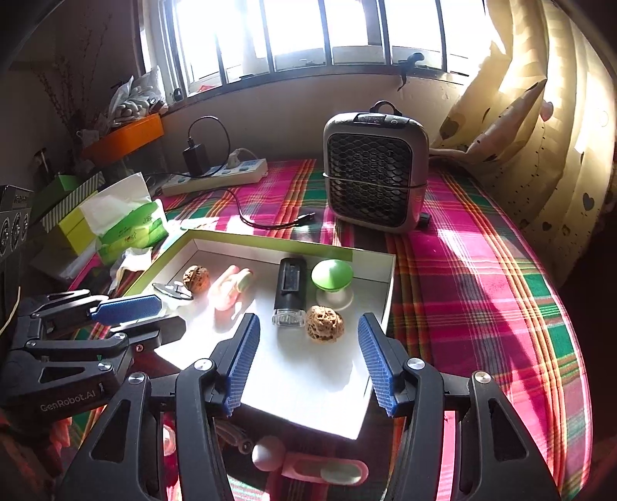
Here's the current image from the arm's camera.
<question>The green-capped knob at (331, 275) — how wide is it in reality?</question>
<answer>3.3 centimetres</answer>
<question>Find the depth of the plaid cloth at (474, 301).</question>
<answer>18.1 centimetres</answer>
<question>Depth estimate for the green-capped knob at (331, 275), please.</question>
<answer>18.8 centimetres</answer>
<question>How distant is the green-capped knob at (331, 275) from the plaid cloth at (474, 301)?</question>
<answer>14.2 centimetres</answer>
